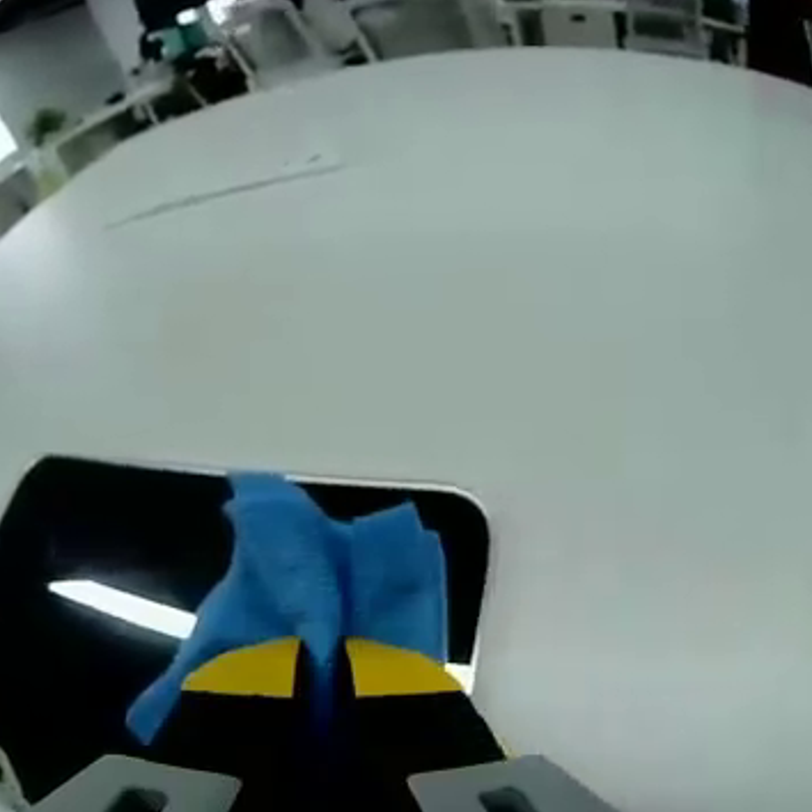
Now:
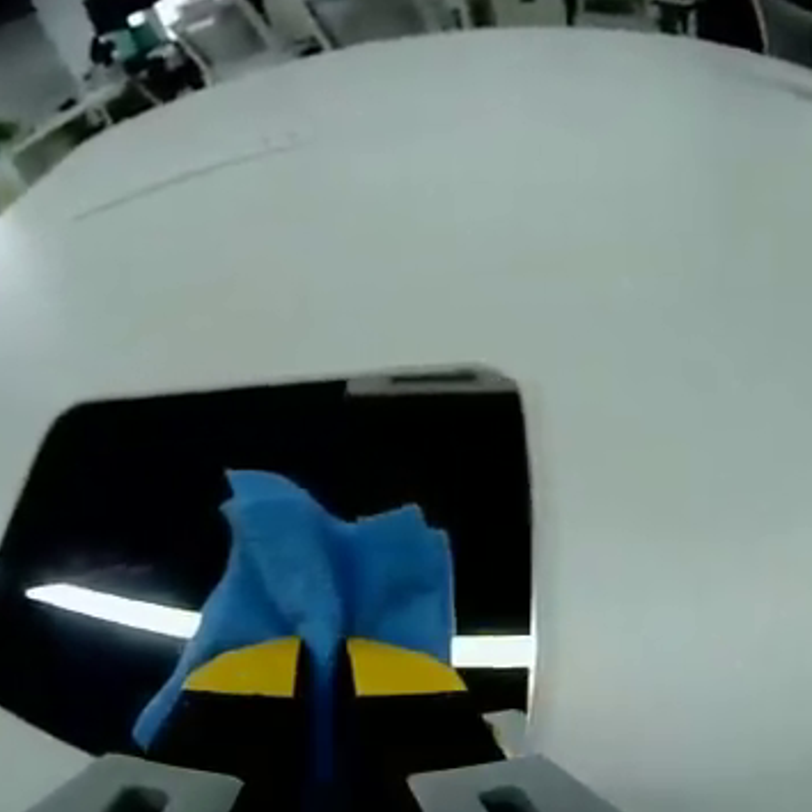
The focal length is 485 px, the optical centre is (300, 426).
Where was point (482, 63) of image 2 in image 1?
[525, 87]
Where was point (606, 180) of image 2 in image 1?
[648, 236]
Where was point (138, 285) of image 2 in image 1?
[140, 320]
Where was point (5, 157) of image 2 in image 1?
[50, 147]
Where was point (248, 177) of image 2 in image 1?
[267, 204]
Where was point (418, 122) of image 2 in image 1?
[451, 153]
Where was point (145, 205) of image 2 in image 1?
[163, 225]
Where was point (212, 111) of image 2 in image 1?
[252, 122]
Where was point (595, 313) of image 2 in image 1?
[615, 411]
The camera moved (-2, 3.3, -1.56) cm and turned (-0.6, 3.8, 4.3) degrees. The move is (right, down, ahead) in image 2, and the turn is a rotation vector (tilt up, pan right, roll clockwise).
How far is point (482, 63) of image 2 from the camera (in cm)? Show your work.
Same point in image 1: (525, 87)
Lens distortion: too large to triangulate
Estimated depth ≈ 45.5 cm
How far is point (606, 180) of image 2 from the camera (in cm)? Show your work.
Same point in image 1: (648, 236)
Lens distortion: too large to triangulate
Estimated depth ≈ 23.2 cm
